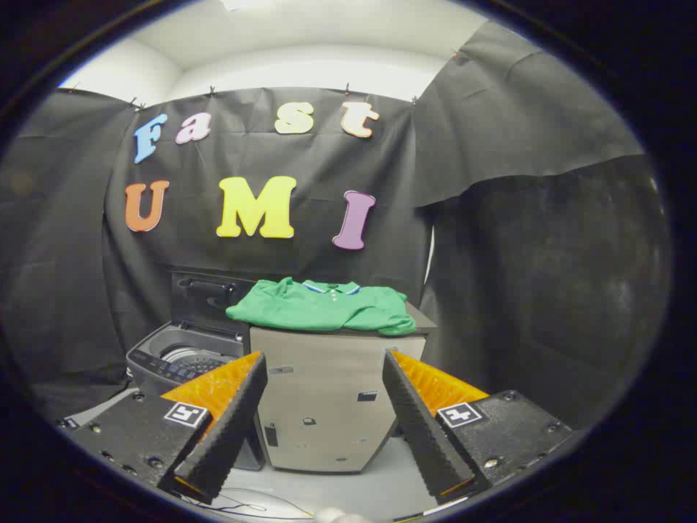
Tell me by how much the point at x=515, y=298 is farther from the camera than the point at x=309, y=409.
Approximately 0.094 m
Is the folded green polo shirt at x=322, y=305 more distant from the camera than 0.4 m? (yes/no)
Yes
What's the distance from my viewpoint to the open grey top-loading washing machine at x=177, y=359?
Approximately 0.584 m
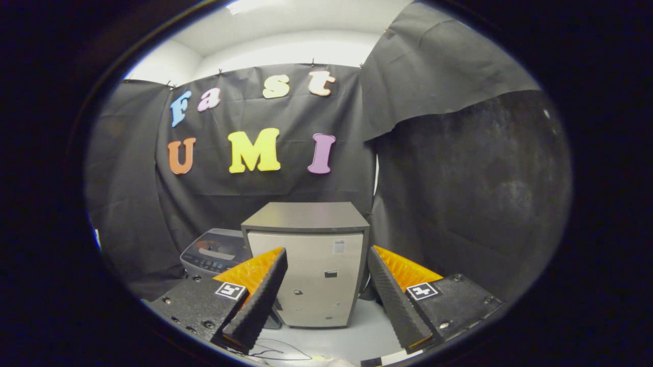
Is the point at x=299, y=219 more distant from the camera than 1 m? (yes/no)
No
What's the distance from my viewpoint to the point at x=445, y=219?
Approximately 0.520 m
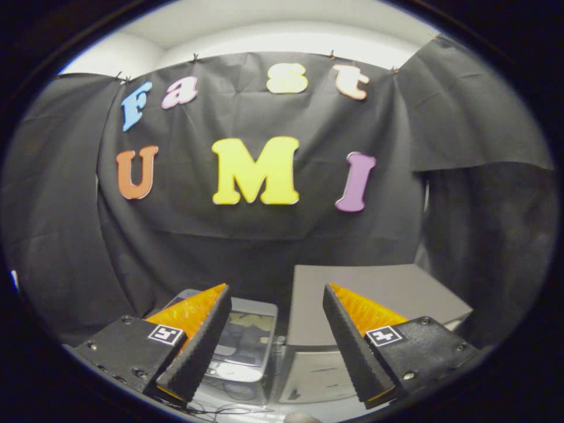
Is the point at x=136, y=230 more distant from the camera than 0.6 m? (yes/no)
Yes
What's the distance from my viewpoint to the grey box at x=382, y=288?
Approximately 0.336 m
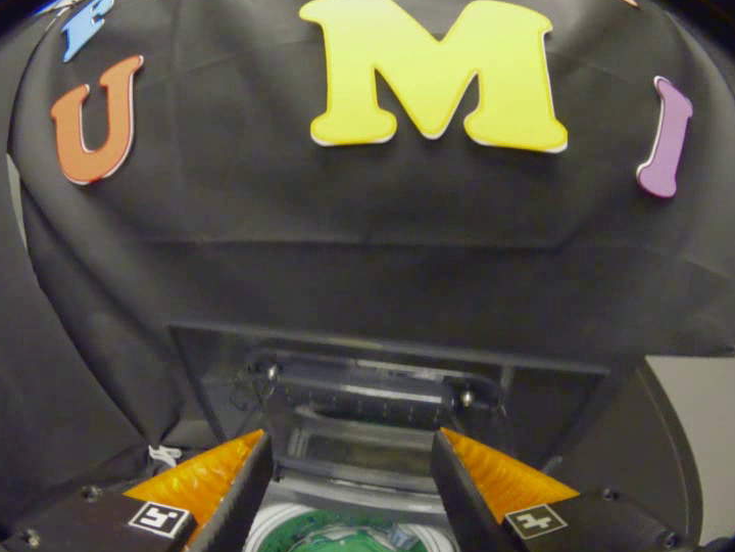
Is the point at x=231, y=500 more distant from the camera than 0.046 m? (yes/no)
Yes
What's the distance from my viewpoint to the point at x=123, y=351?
Approximately 0.712 m
